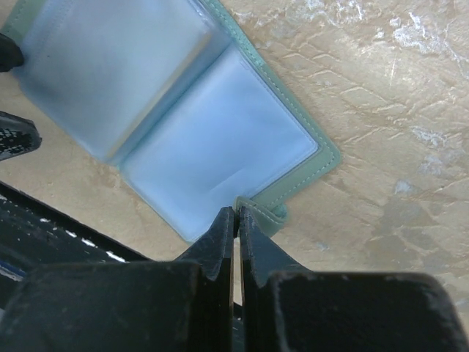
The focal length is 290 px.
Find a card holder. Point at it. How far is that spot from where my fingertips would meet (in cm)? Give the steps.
Where the fingertips would meet: pixel (237, 215), depth ≈ 14.9 cm
Card holder: pixel (158, 84), depth ≈ 13.7 cm
Ahead = object depth − fingertip depth = 13.7 − 14.9 = -1.2 cm
Right of the fingertips ≈ -3.8 cm
Down from the fingertips ≈ -6.4 cm
Total distance = √(ahead² + right² + down²) = √((-1.2)² + (-3.8)² + (-6.4)²) = 7.5 cm
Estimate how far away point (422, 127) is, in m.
0.13
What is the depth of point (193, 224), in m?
0.17
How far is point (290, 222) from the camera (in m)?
0.16
